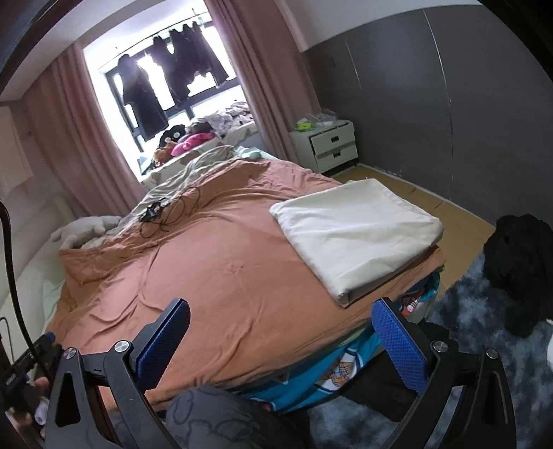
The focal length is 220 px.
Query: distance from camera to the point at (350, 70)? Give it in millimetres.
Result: 1266
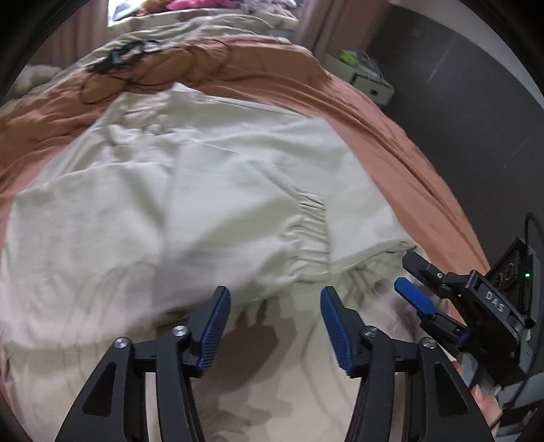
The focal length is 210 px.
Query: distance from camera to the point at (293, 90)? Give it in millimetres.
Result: 421
